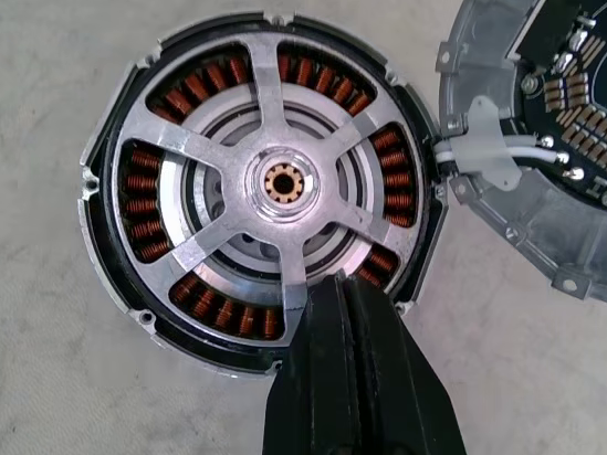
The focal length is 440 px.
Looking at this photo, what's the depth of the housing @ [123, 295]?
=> Estimated at 10.2 cm.
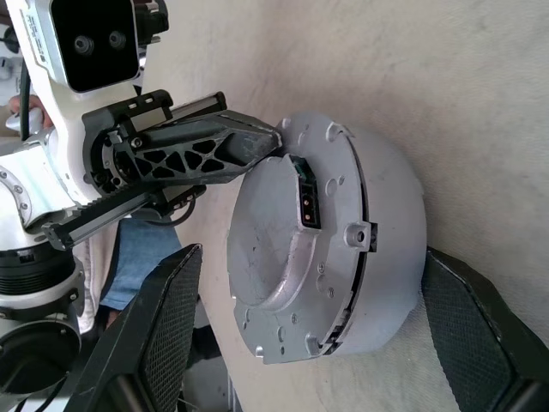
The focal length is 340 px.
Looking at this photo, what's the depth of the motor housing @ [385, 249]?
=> Estimated at 8.5 cm.
